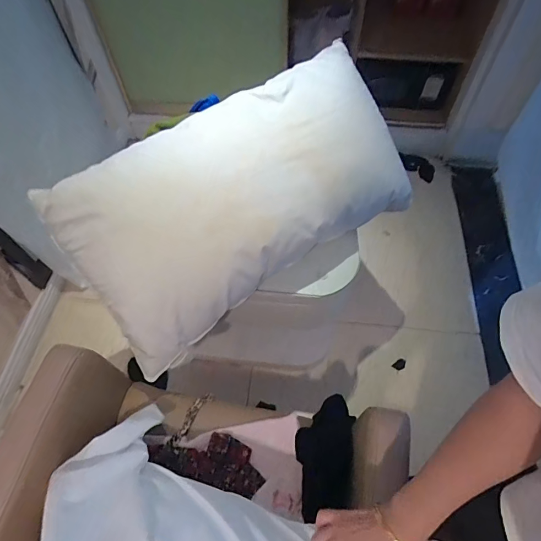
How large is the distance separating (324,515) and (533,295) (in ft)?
1.133

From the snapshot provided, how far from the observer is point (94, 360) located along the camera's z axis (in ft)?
2.339

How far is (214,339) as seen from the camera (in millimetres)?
1220

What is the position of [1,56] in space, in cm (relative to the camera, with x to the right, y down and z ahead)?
(-76.7, -61.1, 111.3)

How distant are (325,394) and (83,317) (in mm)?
945

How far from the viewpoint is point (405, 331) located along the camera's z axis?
1299 mm

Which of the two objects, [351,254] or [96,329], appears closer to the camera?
[351,254]

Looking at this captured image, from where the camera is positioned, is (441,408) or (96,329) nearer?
(441,408)

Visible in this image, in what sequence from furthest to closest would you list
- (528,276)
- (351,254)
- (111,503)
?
1. (528,276)
2. (351,254)
3. (111,503)

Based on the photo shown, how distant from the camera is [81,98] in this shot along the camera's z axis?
1428 mm

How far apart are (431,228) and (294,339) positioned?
753 mm

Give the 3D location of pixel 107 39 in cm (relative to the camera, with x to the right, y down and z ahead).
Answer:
(-62.0, -88.1, 148.2)

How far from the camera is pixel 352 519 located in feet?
1.421

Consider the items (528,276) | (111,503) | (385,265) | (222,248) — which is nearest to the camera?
(111,503)

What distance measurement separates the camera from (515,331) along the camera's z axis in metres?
0.325

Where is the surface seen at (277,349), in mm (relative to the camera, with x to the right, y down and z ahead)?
(23, 259, 1260)

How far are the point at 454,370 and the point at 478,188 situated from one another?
2.518ft

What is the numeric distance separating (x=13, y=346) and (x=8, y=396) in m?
0.158

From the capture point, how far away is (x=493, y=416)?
0.366 m

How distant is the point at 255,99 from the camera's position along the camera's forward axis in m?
0.717

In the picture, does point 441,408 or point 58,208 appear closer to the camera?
point 58,208

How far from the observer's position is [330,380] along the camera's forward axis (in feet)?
4.224

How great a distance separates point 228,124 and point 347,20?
2.460ft
